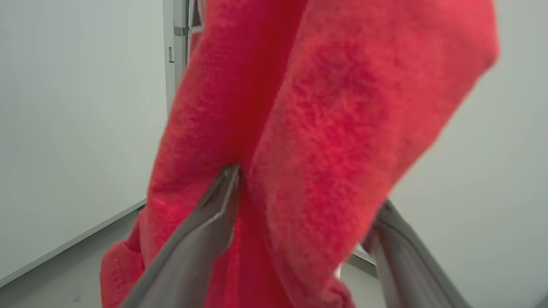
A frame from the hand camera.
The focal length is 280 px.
distance point (39, 174) and point (477, 142)
A. 19.5cm B. 80.6cm C. 9.6cm D. 39.7cm
B.
Tell which is farther away: point (123, 66) or point (58, 86).
A. point (58, 86) B. point (123, 66)
B.
What's the distance to point (12, 247) from the camera position?
A. 50.8cm B. 117.5cm C. 77.3cm D. 178.7cm
A.
i need the depth for point (3, 215)
A. 93.4cm B. 47.6cm C. 66.7cm
B.
whats closer to the camera point (181, 243) or point (39, 174)
A. point (39, 174) B. point (181, 243)
B.
